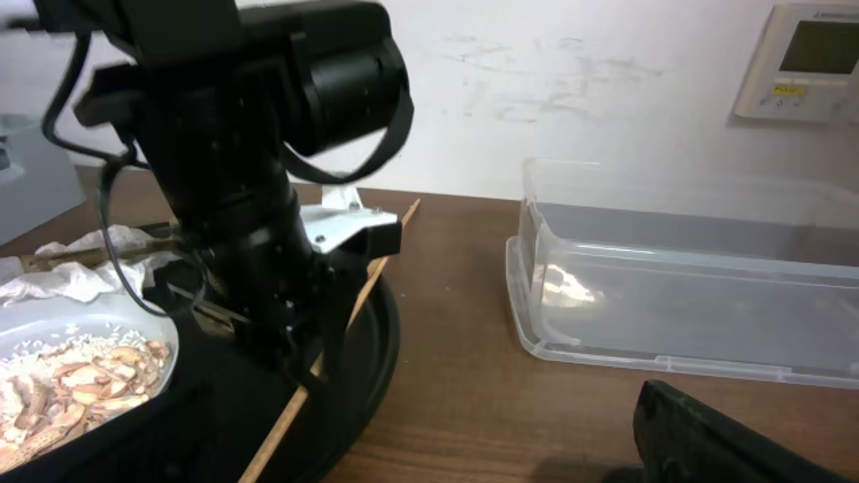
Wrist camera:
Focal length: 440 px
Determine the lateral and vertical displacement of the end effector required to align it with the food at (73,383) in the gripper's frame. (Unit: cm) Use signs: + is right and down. (-23.7, 13.6)
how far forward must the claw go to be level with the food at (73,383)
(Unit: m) 0.149
